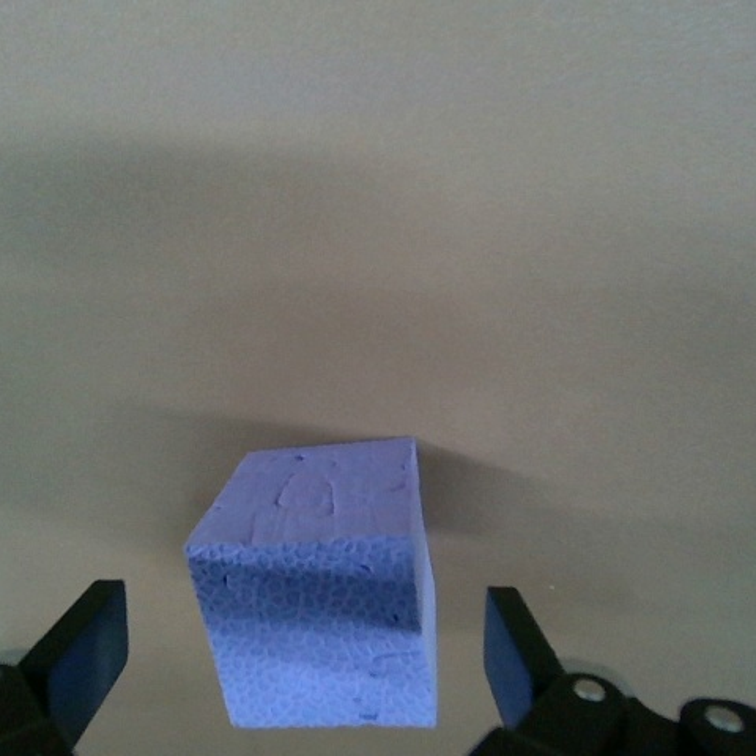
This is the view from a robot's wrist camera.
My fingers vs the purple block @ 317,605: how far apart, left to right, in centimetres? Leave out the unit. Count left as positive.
-0.4
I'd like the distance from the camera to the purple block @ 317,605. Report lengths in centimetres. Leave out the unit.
15.0
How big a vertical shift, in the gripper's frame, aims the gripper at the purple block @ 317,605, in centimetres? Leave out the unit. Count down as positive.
-0.9
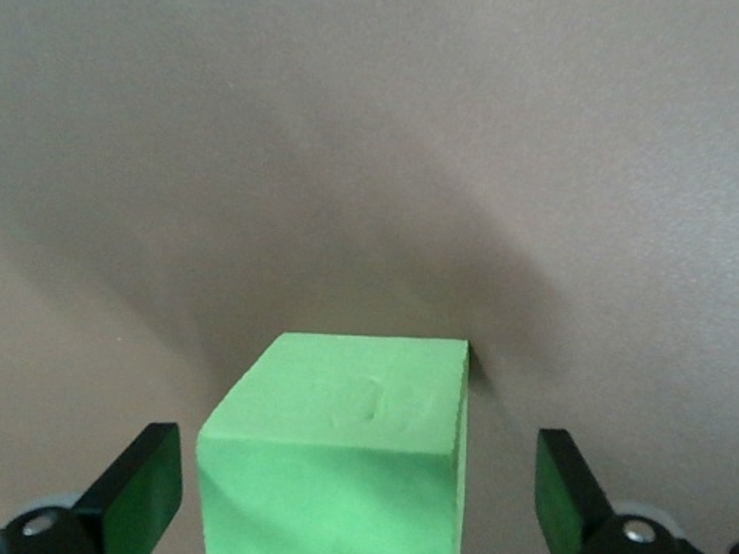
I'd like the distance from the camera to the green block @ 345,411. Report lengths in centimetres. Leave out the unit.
13.9
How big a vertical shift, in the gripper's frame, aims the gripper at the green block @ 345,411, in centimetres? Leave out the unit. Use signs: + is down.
-2.3
